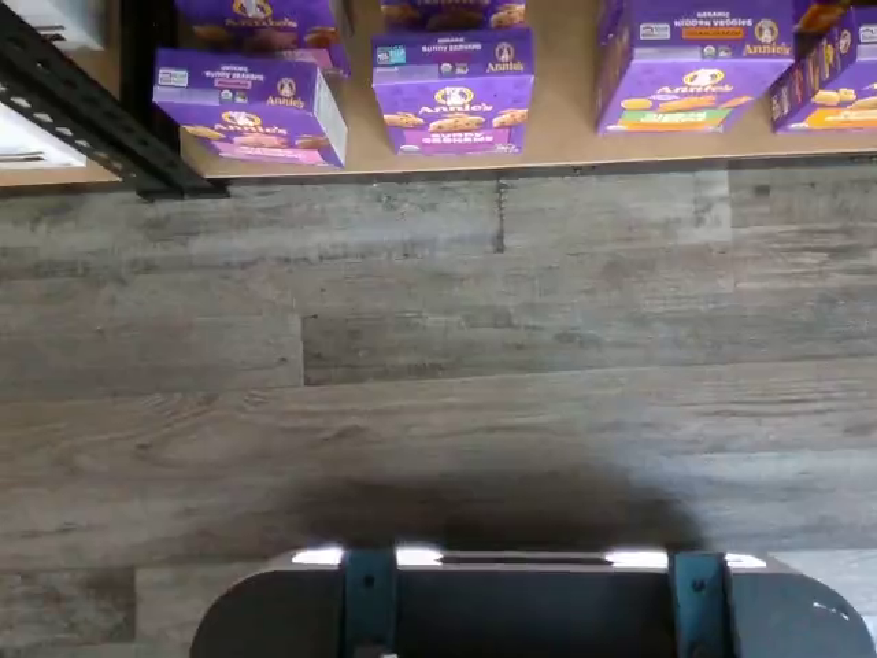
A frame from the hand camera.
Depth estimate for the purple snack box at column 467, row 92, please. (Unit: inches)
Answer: 28.7
